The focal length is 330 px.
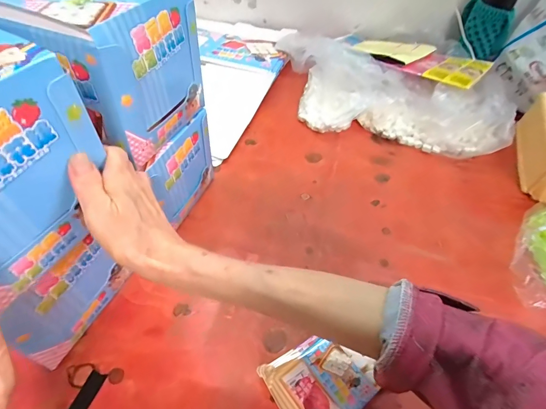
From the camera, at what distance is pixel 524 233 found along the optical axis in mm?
457

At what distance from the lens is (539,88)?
0.632m

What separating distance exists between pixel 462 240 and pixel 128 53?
1.652 ft

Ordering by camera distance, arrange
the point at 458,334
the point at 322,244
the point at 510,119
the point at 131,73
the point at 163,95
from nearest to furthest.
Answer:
1. the point at 458,334
2. the point at 131,73
3. the point at 163,95
4. the point at 322,244
5. the point at 510,119

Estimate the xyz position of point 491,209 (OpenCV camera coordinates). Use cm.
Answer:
(35.2, 0.8, 52.9)

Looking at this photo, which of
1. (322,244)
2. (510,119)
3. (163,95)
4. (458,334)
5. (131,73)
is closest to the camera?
(458,334)

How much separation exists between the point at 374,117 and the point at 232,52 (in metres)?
0.362

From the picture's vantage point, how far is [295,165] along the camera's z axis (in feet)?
1.863

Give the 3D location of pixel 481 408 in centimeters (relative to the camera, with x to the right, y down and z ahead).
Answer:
(12.8, 12.6, 20.2)

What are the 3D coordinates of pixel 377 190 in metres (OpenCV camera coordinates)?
(0.174, -0.023, 0.548)

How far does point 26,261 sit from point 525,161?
723 millimetres

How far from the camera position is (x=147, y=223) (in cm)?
23.7

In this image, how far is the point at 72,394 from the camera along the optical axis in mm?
336

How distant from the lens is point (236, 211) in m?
0.495

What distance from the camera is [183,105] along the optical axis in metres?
0.381

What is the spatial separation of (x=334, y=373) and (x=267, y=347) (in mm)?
93

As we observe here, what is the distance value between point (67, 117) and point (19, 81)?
0.036 metres

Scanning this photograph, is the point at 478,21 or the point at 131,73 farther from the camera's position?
the point at 478,21

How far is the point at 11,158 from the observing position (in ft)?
0.690

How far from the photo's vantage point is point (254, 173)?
0.540 m

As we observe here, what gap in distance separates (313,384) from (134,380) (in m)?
0.188

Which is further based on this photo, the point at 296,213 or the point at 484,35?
the point at 484,35

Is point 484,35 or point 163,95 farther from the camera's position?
point 484,35
